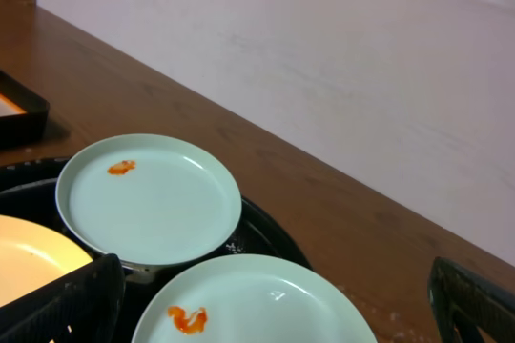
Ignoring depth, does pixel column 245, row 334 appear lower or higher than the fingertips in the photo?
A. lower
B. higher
A
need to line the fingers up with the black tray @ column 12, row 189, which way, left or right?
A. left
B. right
A
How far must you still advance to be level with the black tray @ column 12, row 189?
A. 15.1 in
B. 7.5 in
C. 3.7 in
B
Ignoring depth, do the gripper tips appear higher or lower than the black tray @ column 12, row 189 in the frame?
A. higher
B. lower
B
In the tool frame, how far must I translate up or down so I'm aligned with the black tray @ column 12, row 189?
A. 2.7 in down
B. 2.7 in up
A
